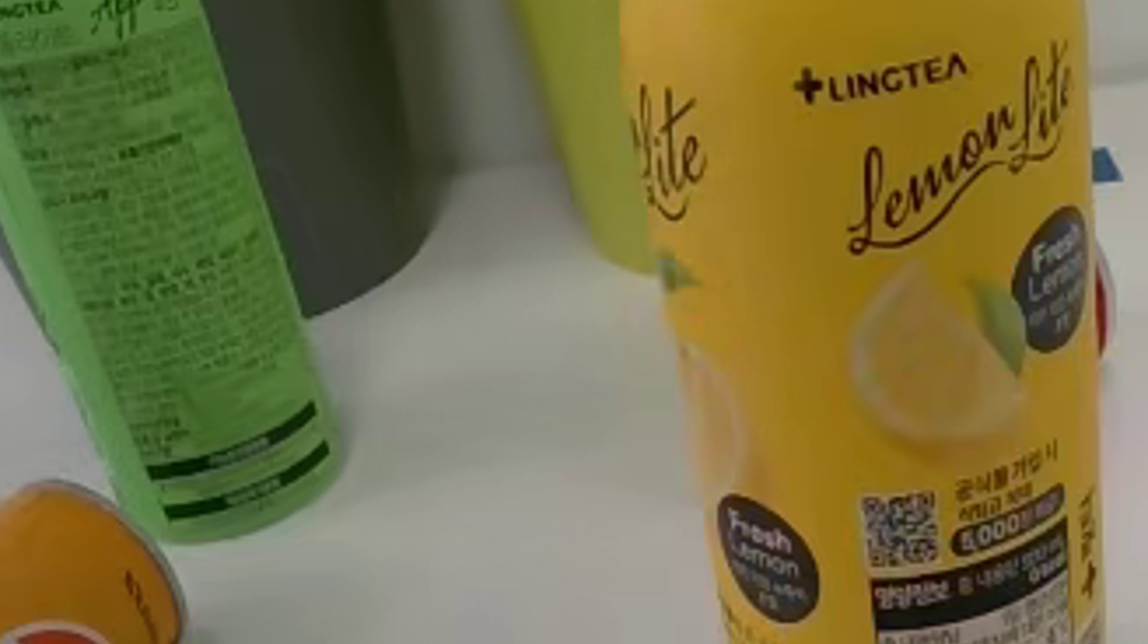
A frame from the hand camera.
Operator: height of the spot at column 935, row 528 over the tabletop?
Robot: around 3.6 in
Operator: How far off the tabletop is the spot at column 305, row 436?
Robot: around 0.8 in
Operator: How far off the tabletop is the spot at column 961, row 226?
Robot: around 5.3 in
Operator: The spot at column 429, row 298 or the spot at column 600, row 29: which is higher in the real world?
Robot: the spot at column 600, row 29
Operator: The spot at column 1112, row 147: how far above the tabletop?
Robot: around 0.0 in
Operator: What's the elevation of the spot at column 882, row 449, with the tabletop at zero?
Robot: around 4.1 in
